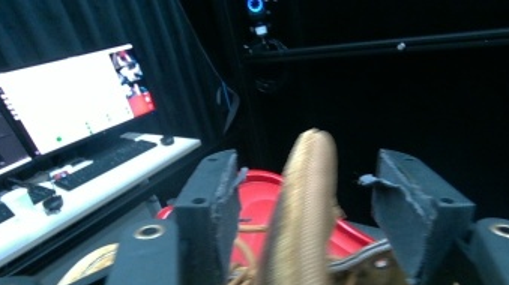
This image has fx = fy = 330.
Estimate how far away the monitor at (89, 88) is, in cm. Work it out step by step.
True size ~ 62.3 cm
Edges: (11, 116), (141, 71)
Size in pixels = sqrt((141 - 11)**2 + (116 - 71)**2) = 138 px
Depth = focal length * true size / size in pixels = 330 * 62.3 / 138 = 149.0 cm
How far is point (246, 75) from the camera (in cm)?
151.5
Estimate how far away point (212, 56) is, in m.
1.421
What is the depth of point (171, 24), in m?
2.544
